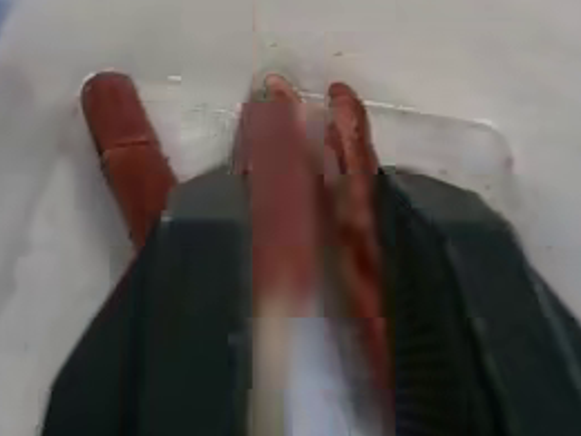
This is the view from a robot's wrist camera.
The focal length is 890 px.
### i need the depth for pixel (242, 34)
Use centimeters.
Close to 22.4 centimeters.

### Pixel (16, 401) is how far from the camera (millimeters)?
Close to 173 millimeters.

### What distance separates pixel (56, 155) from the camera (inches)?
8.2 inches or so.

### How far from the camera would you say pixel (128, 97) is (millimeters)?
I'd say 210 millimeters.

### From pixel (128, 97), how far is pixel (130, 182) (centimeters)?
Around 2.7 centimeters.

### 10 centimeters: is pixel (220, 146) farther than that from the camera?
Yes

